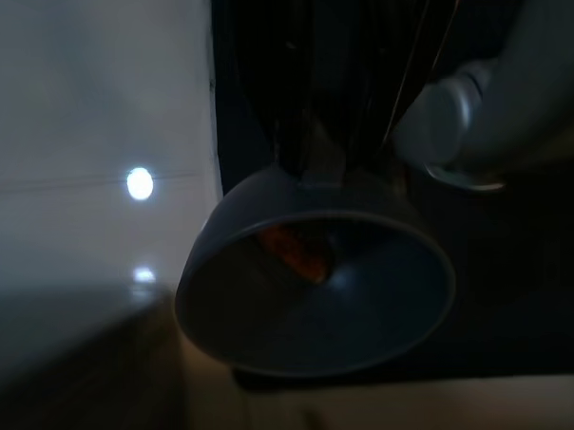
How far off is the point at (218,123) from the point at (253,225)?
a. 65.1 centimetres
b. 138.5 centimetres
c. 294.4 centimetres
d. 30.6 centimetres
a
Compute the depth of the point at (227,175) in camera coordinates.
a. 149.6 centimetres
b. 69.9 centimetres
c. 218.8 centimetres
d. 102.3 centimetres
b
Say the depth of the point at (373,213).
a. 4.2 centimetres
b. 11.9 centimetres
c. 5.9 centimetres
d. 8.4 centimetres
d
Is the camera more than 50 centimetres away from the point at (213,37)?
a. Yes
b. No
a
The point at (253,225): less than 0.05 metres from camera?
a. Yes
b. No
b
